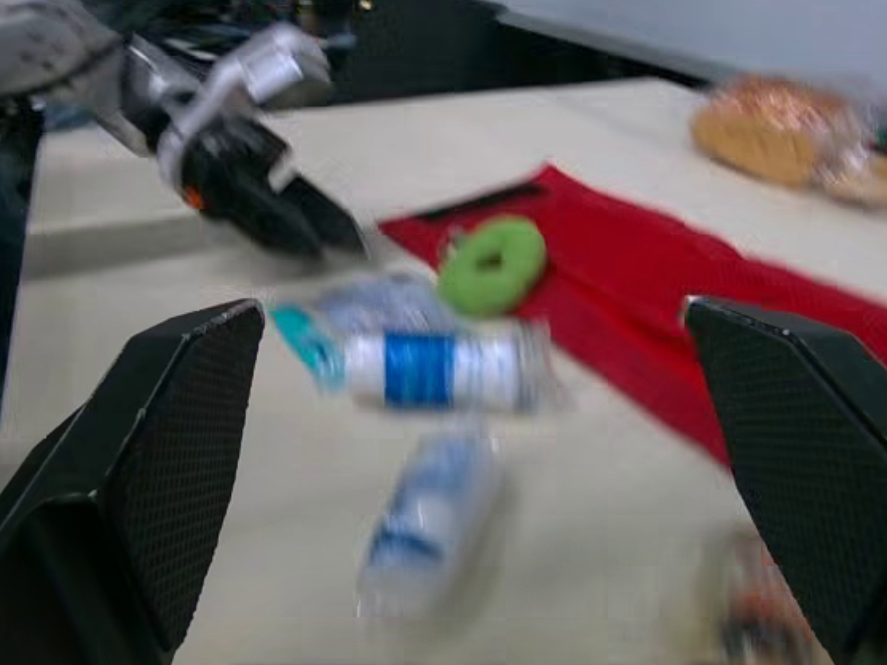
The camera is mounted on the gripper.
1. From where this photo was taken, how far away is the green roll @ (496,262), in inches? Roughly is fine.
It's about 15in away.
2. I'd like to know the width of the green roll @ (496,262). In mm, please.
I'd put it at 74mm.
